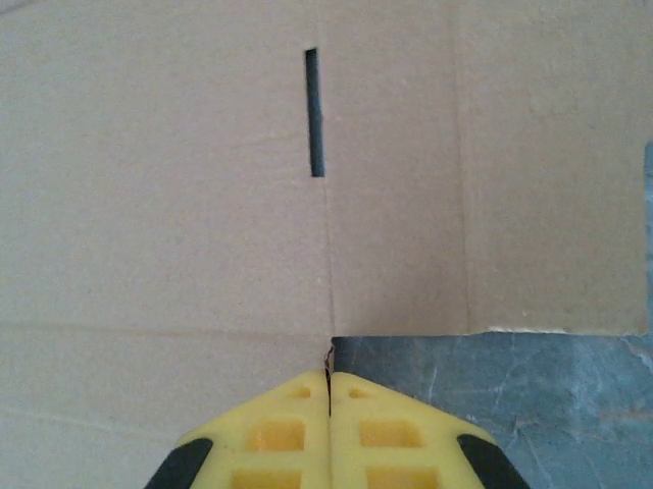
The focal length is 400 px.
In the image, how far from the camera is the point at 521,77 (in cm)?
10.6

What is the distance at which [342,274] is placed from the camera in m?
0.13

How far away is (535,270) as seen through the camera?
10.7cm

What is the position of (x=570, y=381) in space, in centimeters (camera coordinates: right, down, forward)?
(6.6, 3.8, 10.8)

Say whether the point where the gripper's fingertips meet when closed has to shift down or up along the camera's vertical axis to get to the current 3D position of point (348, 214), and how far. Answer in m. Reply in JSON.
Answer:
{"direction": "up", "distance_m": 0.044}

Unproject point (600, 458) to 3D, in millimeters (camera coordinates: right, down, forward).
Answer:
(73, 59, 106)

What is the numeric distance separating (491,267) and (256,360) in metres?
0.08

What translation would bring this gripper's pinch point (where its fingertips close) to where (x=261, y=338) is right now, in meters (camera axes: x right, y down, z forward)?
(-0.024, -0.001, 0.045)

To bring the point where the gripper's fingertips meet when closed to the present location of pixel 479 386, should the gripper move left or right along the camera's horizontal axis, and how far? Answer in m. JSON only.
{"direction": "right", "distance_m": 0.043}

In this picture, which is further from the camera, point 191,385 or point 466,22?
point 191,385

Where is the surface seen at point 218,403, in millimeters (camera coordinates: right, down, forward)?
(-41, 60, 147)

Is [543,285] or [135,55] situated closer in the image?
[543,285]

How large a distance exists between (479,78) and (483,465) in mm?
96

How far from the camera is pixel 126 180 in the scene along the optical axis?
0.16 meters

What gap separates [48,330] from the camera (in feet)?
0.59

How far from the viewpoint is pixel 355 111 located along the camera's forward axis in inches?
4.85

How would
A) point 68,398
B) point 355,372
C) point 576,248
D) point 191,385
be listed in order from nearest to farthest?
point 576,248, point 355,372, point 191,385, point 68,398

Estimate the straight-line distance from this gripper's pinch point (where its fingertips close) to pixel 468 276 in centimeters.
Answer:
5.0

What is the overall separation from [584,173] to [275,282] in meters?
0.10

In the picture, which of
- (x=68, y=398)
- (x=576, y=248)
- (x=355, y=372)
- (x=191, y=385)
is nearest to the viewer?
(x=576, y=248)

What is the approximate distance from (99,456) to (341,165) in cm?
16.3

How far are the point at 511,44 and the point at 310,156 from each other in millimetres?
65

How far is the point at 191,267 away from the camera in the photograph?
5.87 inches

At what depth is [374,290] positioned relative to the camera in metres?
0.12

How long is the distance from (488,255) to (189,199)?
0.346ft

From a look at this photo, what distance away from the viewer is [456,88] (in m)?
0.11

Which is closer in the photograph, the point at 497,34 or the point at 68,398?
the point at 497,34
